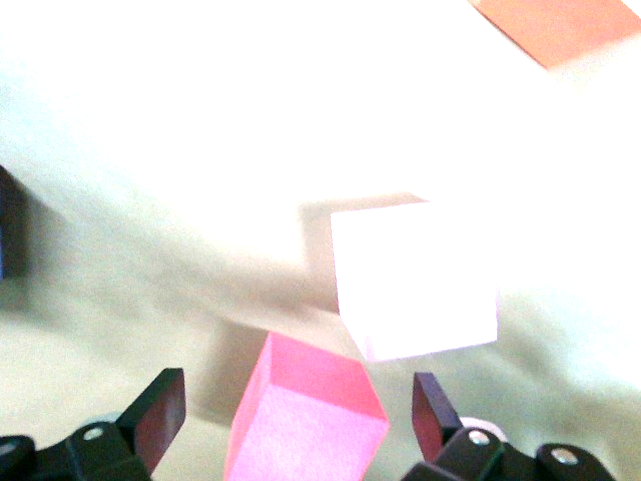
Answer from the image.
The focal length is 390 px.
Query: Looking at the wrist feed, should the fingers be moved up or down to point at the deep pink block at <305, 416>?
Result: Down
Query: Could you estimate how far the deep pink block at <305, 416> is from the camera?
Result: Around 169 mm
